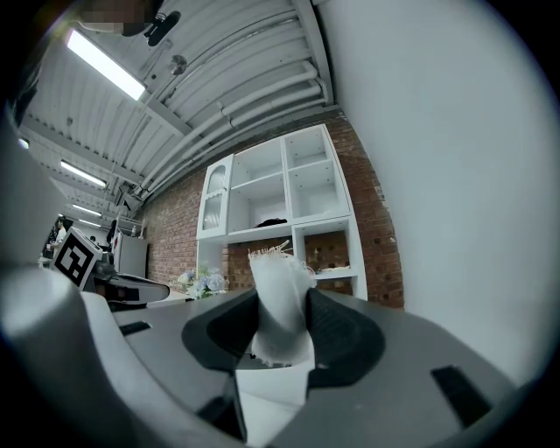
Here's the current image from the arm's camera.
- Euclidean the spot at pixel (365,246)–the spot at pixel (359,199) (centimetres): 31.7
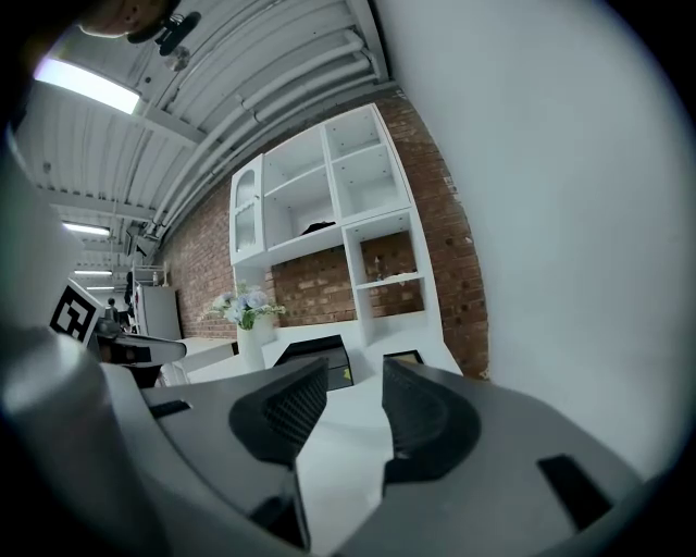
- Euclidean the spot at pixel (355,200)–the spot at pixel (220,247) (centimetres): 140.3
